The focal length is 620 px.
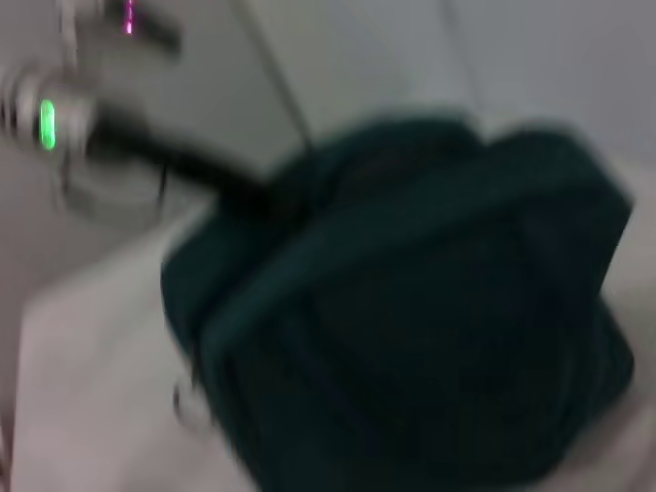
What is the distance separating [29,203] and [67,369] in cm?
76.5

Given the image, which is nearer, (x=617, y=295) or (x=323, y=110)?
(x=617, y=295)

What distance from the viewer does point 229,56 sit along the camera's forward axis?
4.394ft

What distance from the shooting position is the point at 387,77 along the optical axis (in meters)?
0.793

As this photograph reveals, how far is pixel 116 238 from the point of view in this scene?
142.8 cm

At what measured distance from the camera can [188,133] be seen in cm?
138.2

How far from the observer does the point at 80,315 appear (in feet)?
2.565

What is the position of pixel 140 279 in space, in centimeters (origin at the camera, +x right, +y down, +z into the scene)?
(-24.9, 4.0, 80.1)

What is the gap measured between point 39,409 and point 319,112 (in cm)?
67.5

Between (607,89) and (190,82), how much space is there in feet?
3.383

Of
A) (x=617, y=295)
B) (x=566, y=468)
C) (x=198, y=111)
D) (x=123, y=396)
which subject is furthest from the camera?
(x=198, y=111)

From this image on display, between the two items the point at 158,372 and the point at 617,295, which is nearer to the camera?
the point at 617,295

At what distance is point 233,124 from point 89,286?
66.2 centimetres

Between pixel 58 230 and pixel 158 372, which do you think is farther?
pixel 58 230

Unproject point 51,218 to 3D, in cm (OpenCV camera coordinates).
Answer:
(-61.4, -6.4, 136.0)

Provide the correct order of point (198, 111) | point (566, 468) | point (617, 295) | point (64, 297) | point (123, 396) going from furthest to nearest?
point (198, 111)
point (64, 297)
point (123, 396)
point (617, 295)
point (566, 468)

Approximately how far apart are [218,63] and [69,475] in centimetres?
99.9

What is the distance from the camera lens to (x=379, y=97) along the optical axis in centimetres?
85.7

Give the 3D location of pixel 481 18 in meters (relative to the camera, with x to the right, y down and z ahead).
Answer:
(0.129, -0.202, 0.550)

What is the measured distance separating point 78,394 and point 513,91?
52.3 centimetres

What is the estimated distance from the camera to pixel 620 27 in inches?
16.75

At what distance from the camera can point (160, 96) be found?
133.0cm

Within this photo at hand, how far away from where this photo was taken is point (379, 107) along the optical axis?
0.871 m
